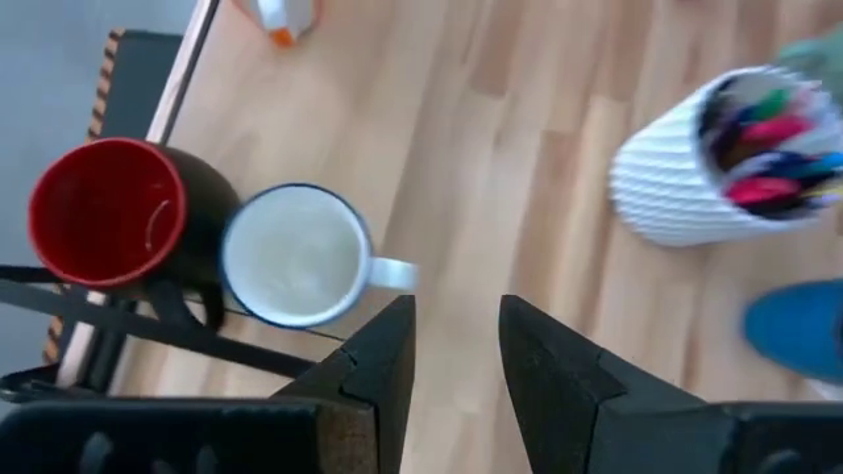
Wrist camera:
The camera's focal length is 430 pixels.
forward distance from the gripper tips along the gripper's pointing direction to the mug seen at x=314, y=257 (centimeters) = 17.7
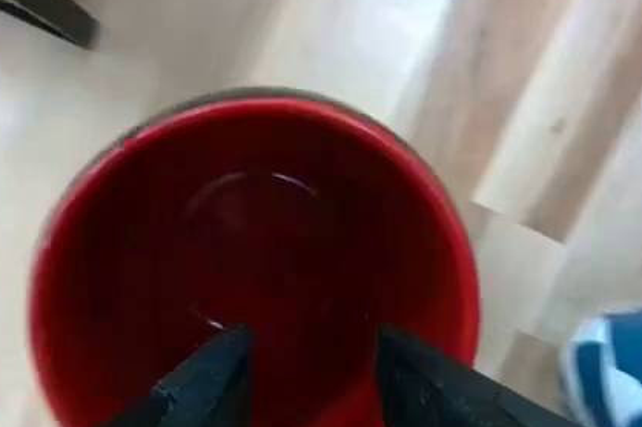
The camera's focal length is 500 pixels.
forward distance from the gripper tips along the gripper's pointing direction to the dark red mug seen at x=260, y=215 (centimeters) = 7.6
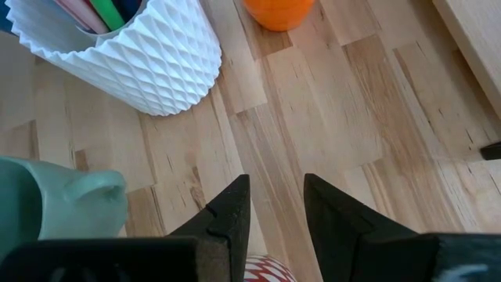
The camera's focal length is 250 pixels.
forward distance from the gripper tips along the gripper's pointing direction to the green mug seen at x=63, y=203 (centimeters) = 5.4
